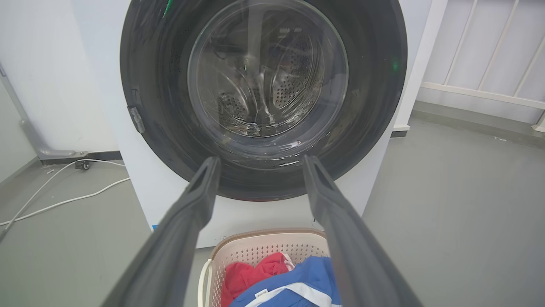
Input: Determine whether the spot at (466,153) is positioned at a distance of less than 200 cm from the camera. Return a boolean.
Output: true
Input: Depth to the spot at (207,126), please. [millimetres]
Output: about 436 mm
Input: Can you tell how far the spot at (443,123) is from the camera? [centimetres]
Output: about 148.1 cm
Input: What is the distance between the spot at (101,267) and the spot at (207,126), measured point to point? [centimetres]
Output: about 54.2 cm
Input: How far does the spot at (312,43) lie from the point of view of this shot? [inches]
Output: about 15.0 in
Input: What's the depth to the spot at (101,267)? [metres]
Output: about 0.576 m
